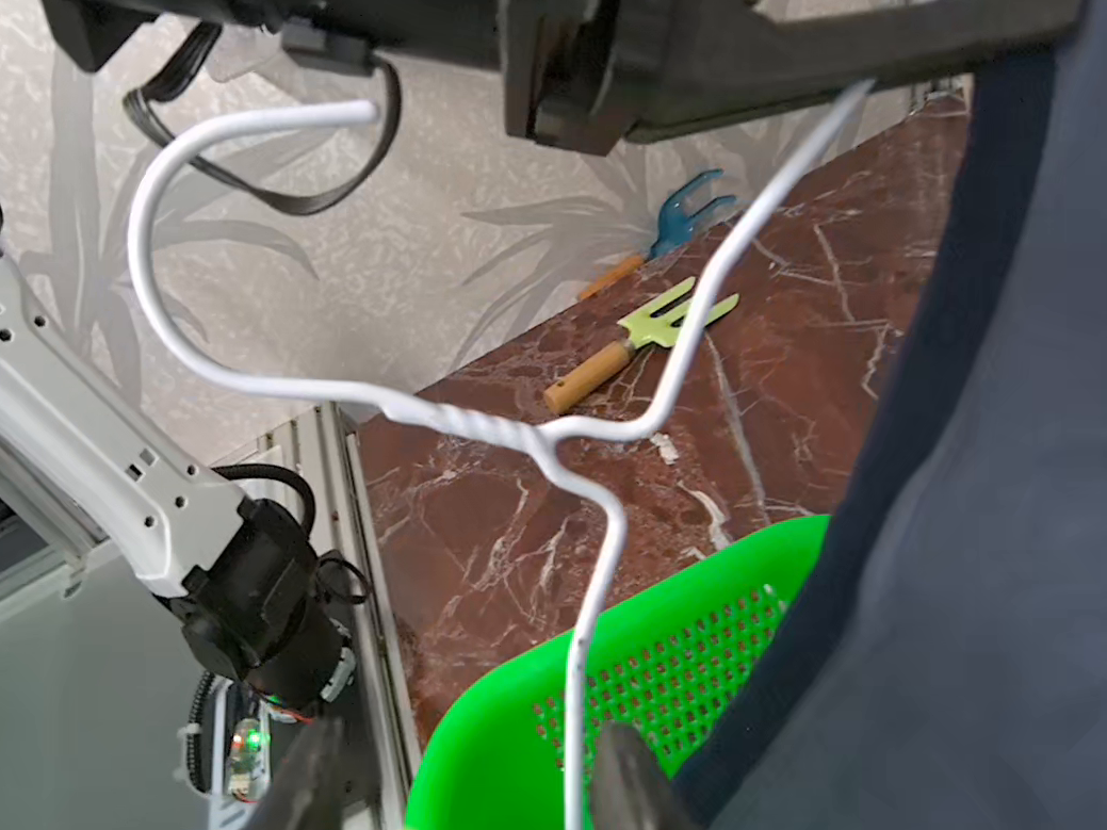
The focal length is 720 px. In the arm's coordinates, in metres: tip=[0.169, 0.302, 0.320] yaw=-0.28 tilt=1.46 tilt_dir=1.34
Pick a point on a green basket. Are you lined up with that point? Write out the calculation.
Green basket: pixel (682, 640)
Going straight down, the gripper lands: below the picture
Error right in the picture ~ 0.012 m
Error up in the picture ~ 0.163 m
Picture right, in the arm's axes = (cos(yaw), sin(yaw)) = (cos(-0.28), sin(-0.28)) = (0.961, -0.276)
Picture up, in the arm's axes = (-sin(yaw), cos(yaw)) = (0.276, 0.961)
Move = error right * picture right + error up * picture up = 0.012 * (0.961, -0.276) + 0.163 * (0.276, 0.961) = (0.057, 0.153) m
Goal = tip + move = (0.169, 0.302) + (0.057, 0.153) = (0.226, 0.455) m
Length of the move = sqrt(0.057**2 + 0.153**2) = 0.163 m
Lined up (within 0.02 m)? 0.163 >= 0.02, so no
